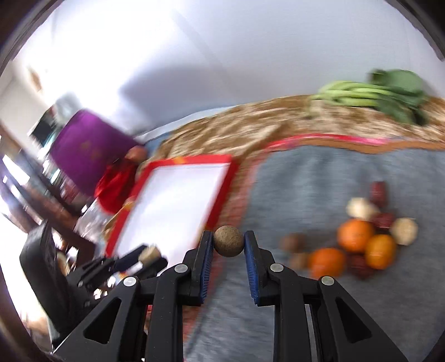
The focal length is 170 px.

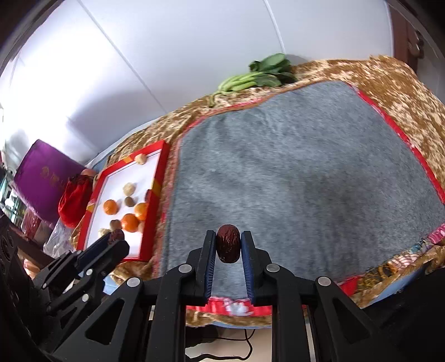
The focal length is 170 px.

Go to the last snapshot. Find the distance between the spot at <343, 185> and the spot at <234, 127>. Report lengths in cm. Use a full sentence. The spot at <343, 185> and the spot at <234, 127> are 21.3 cm apart.
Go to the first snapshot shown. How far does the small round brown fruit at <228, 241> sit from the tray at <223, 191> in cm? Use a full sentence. The direct distance between the tray at <223, 191> and the small round brown fruit at <228, 241> works out to 13.1 cm.
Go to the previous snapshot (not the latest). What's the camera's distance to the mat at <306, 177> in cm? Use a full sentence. Along the camera's viewing axis, the mat at <306, 177> is 18.7 cm out.
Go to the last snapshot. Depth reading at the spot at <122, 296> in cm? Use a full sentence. Relative to the camera, the spot at <122, 296> sits at a depth of 5.3 cm.
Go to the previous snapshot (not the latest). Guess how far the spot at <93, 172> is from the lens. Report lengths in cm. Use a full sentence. The spot at <93, 172> sits 43.3 cm from the camera.
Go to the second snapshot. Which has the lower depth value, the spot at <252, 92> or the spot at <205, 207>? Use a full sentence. Of the spot at <252, 92> and the spot at <205, 207>, the one in front from the camera's view is the spot at <205, 207>.
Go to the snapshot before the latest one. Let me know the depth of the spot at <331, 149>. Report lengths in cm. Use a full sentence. The spot at <331, 149> is at a depth of 17.6 cm.
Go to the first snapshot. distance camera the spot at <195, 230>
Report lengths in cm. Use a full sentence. The camera sees the spot at <195, 230> at a depth of 25.0 cm.
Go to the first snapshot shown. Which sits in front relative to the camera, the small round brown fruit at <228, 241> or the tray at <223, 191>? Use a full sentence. Measured from the camera, the closer of the small round brown fruit at <228, 241> and the tray at <223, 191> is the small round brown fruit.
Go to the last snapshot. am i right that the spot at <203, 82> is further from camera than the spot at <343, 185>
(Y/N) Y
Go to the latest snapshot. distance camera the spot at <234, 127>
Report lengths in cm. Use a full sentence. The spot at <234, 127> is at a depth of 30.0 cm.
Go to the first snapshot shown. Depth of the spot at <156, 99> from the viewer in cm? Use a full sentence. The image puts the spot at <156, 99> at a depth of 45.1 cm.
